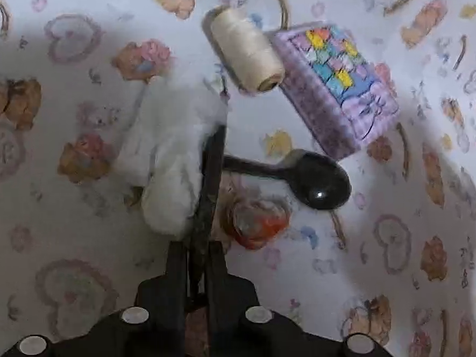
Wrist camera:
real length of the white tissue near <159, 157>: 6.0 cm
depth at the black spoon: 15.6 cm
the black spoon near <314, 178> ↔ the white tissue near <159, 157> distance: 7.9 cm
